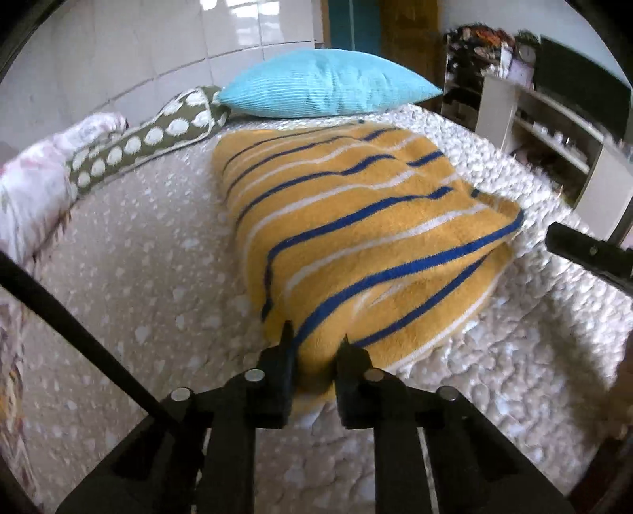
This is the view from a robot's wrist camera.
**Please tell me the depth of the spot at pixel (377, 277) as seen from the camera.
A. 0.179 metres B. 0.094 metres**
B

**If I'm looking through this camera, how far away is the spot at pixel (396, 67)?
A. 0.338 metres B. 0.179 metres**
A

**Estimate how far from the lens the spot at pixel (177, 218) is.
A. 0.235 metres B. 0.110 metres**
A

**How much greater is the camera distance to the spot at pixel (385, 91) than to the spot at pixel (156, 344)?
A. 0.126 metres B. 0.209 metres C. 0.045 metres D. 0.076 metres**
B

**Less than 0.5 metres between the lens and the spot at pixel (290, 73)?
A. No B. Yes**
B

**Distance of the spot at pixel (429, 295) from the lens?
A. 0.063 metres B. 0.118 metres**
B

